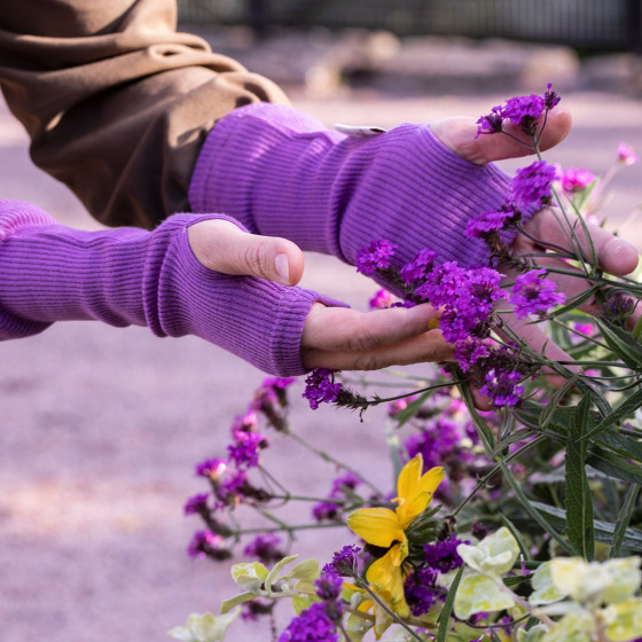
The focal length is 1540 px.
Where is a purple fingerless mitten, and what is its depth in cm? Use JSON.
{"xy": [345, 186], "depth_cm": 97.0}
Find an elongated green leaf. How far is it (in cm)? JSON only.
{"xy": [579, 485], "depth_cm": 74.3}
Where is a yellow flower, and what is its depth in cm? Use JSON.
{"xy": [396, 530], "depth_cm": 77.6}
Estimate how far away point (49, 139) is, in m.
1.149
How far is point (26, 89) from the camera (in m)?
1.129
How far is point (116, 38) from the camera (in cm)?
110.3
